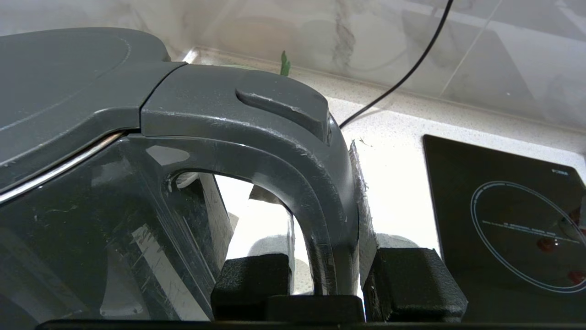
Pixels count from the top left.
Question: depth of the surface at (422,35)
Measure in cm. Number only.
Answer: 51.5

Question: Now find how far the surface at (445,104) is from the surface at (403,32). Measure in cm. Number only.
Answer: 18.3

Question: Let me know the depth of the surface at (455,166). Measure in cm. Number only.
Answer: 54.4

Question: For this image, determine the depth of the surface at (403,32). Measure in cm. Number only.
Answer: 51.7

